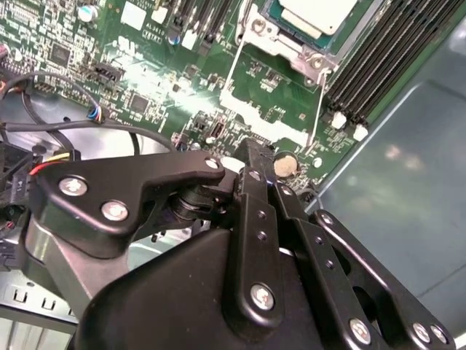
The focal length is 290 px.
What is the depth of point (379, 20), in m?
0.18
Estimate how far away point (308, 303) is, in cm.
7.8
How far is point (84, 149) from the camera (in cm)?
24.6
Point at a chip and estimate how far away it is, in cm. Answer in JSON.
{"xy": [60, 55], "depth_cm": 19.2}
